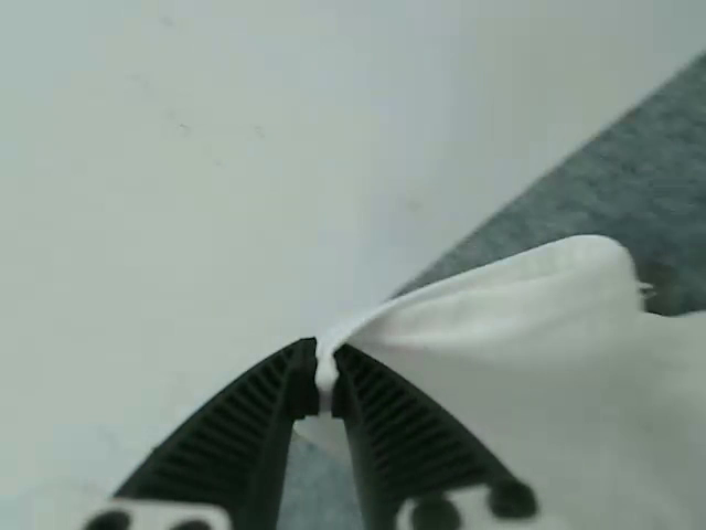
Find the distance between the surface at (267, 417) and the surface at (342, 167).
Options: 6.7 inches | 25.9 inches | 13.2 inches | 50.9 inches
6.7 inches
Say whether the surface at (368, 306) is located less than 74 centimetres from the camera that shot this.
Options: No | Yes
Yes
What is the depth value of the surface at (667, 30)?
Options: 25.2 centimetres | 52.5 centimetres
25.2 centimetres
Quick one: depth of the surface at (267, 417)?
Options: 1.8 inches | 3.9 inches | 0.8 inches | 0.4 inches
3.9 inches
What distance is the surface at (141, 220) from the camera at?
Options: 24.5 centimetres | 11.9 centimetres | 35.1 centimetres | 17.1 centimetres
24.5 centimetres
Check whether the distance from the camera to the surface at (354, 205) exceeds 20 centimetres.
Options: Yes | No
Yes
